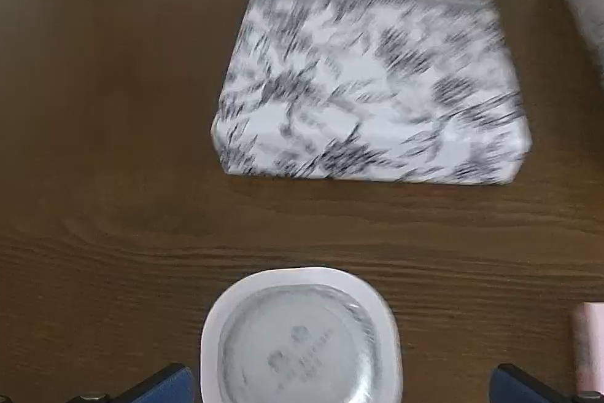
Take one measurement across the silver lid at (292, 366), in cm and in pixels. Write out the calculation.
Physical span ≈ 8.1 cm
Edge pixels: (199, 366), (401, 366)
Span in pixels = 401 - 199 = 202 px
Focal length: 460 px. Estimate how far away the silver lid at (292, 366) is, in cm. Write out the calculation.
Distance from the camera = focal length · physical span / span in pixels = 460 · 8.1 / 202 = 18.4 cm
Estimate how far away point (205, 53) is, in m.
0.29
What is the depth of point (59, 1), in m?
0.34
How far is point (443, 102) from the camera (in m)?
0.22
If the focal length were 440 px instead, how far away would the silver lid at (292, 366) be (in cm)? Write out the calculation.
Distance from the camera = focal length · physical span / span in pixels = 440 · 8.1 / 202 = 17.6 cm
